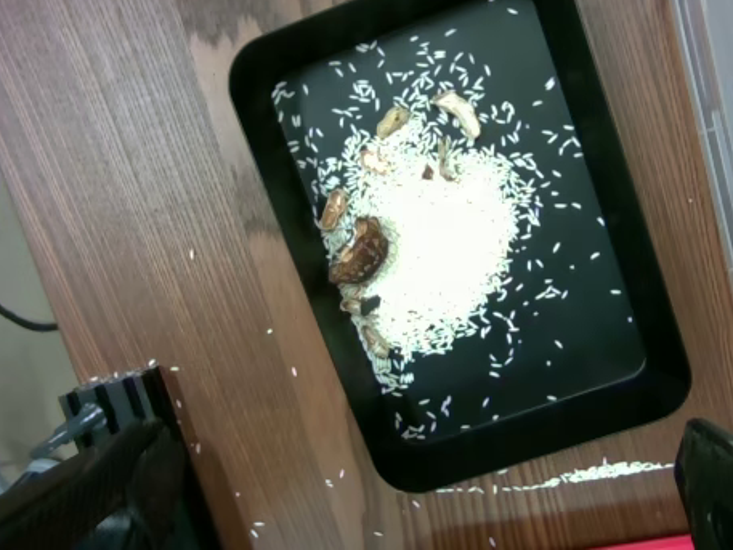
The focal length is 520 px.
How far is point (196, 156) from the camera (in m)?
0.321
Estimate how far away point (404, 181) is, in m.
0.315
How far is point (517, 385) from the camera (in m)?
0.329
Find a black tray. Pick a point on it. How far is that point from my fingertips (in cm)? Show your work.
Where the fingertips would meet: at (423, 446), depth ≈ 9.5 cm
Black tray: at (615, 376), depth ≈ 32.6 cm
Forward = object depth - fingertip depth = 32.6 - 9.5 = 23.1 cm
Right of the fingertips ≈ 11.8 cm
Down from the fingertips ≈ 3.8 cm
Total distance = √(forward² + right² + down²) = √(23.1² + 11.8² + 3.8²) = 26.2 cm
